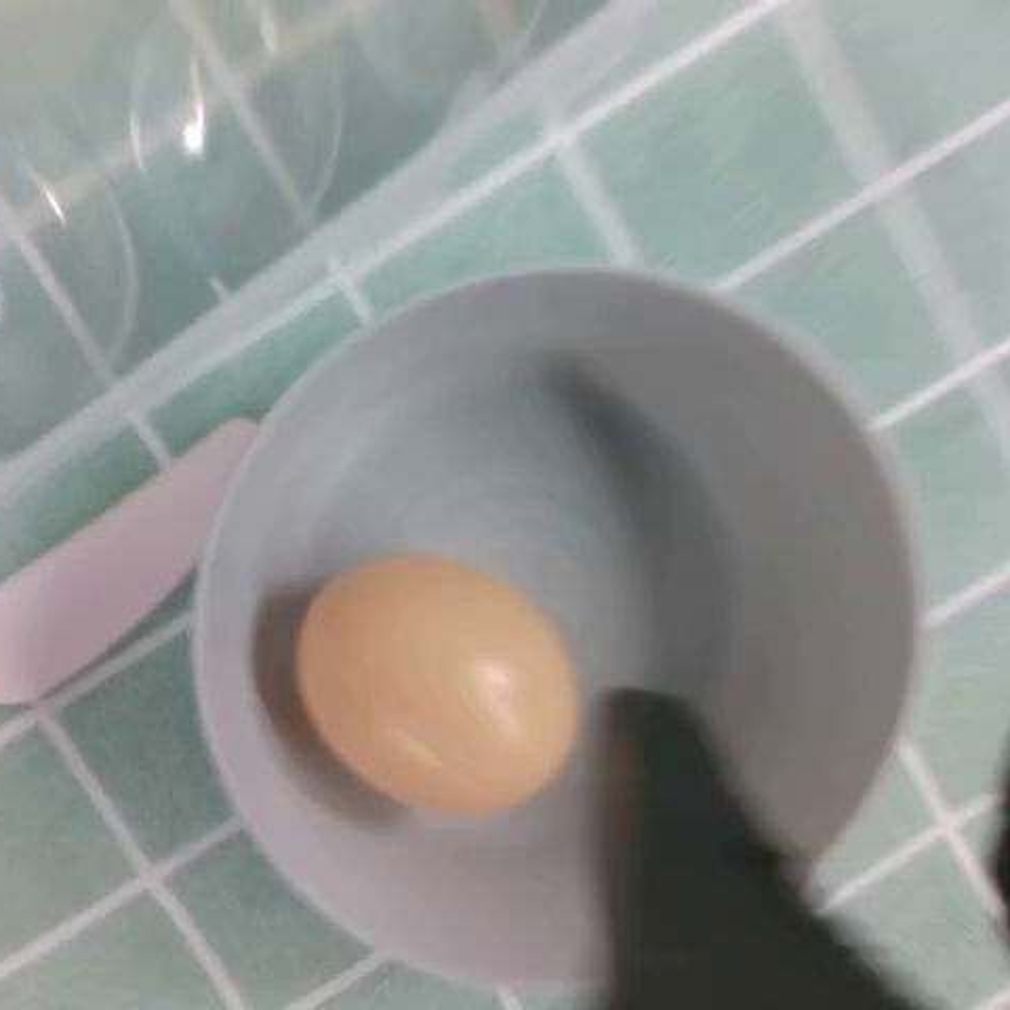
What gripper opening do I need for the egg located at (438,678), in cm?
5.0 centimeters
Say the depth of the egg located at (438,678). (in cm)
22.3 centimeters
